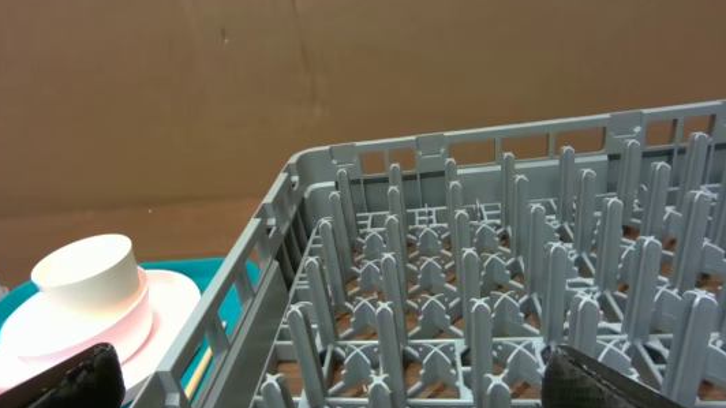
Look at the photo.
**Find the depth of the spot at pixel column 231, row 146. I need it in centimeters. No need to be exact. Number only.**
63

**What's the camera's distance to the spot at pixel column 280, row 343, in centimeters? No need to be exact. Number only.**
34

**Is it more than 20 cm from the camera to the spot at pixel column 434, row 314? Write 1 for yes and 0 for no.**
1

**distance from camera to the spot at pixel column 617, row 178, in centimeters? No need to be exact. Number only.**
42

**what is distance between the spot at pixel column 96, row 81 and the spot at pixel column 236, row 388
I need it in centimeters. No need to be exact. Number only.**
54

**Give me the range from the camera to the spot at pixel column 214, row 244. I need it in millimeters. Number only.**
542

